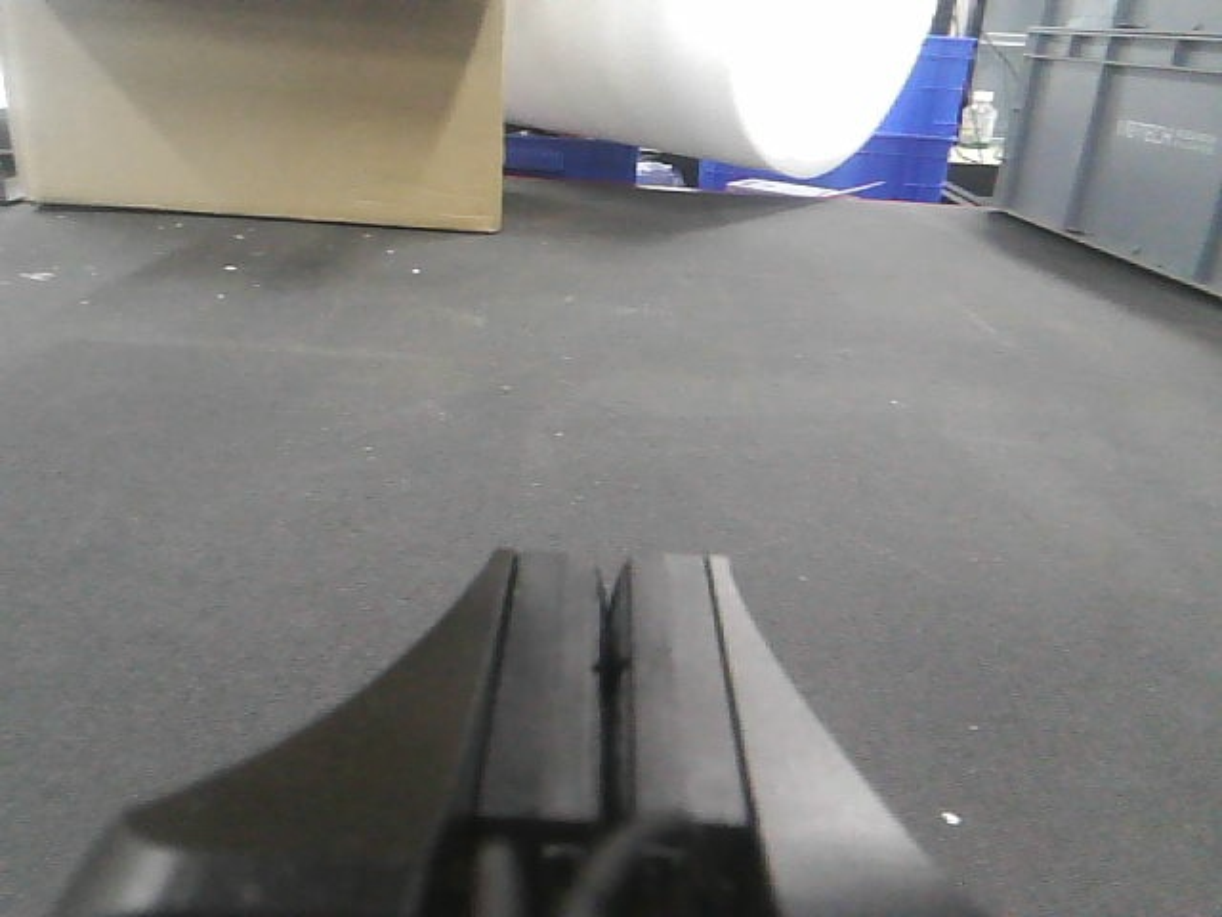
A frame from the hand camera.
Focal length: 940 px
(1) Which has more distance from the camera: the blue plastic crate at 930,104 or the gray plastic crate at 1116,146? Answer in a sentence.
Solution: Depth comparison of the gray plastic crate at 1116,146 and the blue plastic crate at 930,104: the farther is the blue plastic crate.
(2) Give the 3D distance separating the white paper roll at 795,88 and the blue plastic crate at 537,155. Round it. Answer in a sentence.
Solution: Going straight from the white paper roll at 795,88 to the blue plastic crate at 537,155 covers 0.37 metres.
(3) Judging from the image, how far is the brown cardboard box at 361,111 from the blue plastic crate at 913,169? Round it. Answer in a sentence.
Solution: In the real scene, the brown cardboard box at 361,111 and the blue plastic crate at 913,169 are separated by 0.94 metres, point to point.
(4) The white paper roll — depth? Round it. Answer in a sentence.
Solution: The estimated depth of the white paper roll from the camera is 1.04 metres.
